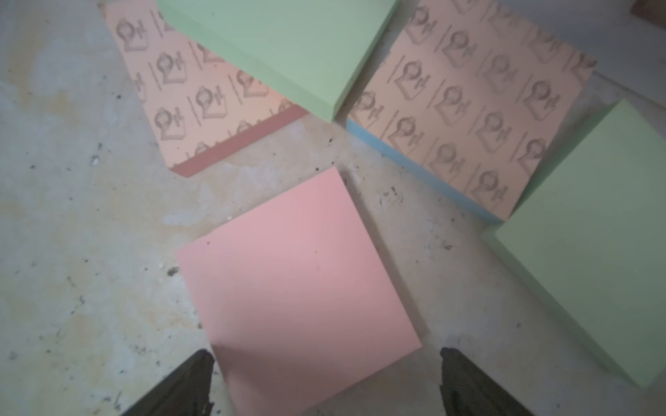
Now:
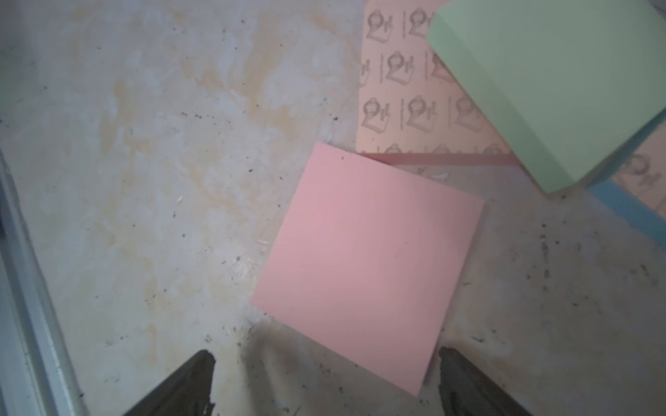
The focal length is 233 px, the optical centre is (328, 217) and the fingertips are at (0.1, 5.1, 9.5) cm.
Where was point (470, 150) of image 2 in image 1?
[267, 115]
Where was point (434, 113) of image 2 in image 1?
[222, 96]
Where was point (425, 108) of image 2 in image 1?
[212, 95]
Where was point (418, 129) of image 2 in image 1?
[215, 118]
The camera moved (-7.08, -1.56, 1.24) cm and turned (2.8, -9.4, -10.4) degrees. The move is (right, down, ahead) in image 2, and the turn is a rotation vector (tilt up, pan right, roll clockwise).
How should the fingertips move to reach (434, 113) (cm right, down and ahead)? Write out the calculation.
Same point in image 1: (222, 96)
Lens distortion: small
Corrected for the turn = (222, 96) rotated by (-2.8, 9.4, 10.4) degrees = (287, 103)
Parallax in x = 287 - 434 = -147 px
Pixels from centre = 287 - 328 = -41 px
Depth = (focal length * move right - pixels from centre * move ahead) / parallax = (233 * (-7.08) - (-41) * 1.24) / (-147) = (-1649.64 - (-50.84)) / (-147) = -1598.8 / (-147) = 10.9 cm
Right of the camera: about 5.0 cm
Down from the camera: about -4.5 cm
Offset = (right, down, depth) - fingertips = (5.0, -4.5, 10.9) - (0.1, 5.1, 9.5) = (4.9, -9.6, 1.4) cm
Would the fingertips close on that exact spot? no
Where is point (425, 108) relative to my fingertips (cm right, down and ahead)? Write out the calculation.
Same point in image 1: (212, 95)
Lens distortion: small
Corrected for the turn = (212, 95) rotated by (-2.8, 9.4, 10.4) degrees = (279, 101)
Parallax in x = 279 - 425 = -146 px
Pixels from centre = 279 - 328 = -49 px
Depth = (focal length * move right - pixels from centre * move ahead) / parallax = (233 * (-7.08) - (-49) * 1.24) / (-146) = (-1649.64 - (-60.76)) / (-146) = -1588.88 / (-146) = 10.9 cm
Right of the camera: about 4.5 cm
Down from the camera: about -4.7 cm
Offset = (right, down, depth) - fingertips = (4.5, -4.7, 10.9) - (0.1, 5.1, 9.5) = (4.4, -9.8, 1.4) cm
Would the fingertips close on that exact spot? no
